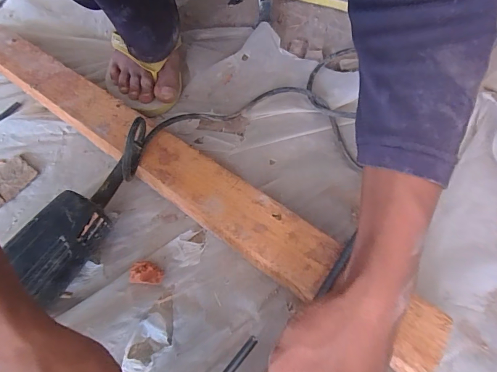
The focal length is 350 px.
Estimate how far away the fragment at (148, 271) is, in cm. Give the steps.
Opposite edges: (129, 273), (164, 273)
Real size ≈ 3.2 cm
Size in the image = 164 − 129 = 35 px
Depth = focal length × real size ÷ size in the image = 350 × 3.2 ÷ 35 = 32.0 cm
